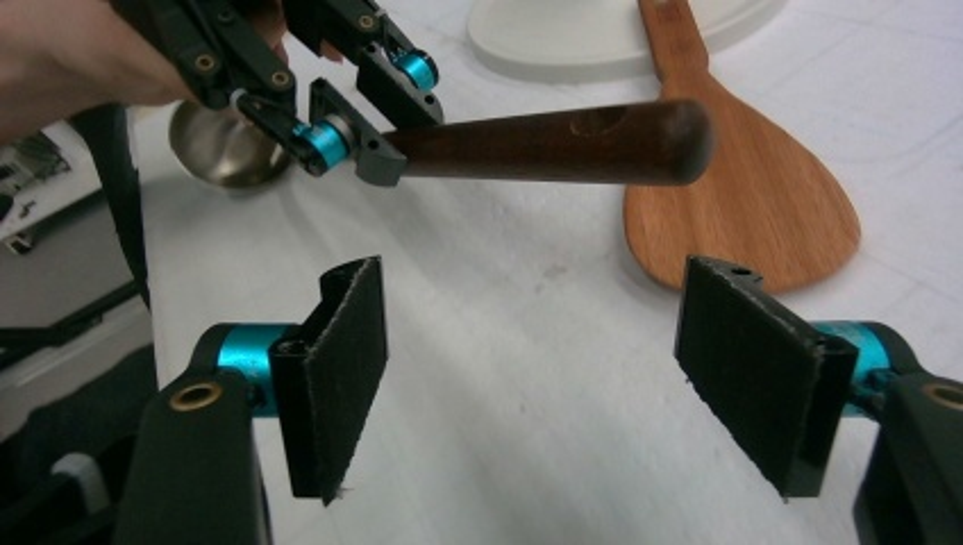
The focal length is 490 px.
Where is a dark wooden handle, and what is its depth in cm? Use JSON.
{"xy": [639, 144], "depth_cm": 10.6}
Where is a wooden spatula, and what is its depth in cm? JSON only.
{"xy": [764, 214], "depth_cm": 17.3}
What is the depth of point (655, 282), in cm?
17.8
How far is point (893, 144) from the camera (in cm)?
18.9
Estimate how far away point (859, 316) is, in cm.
15.0
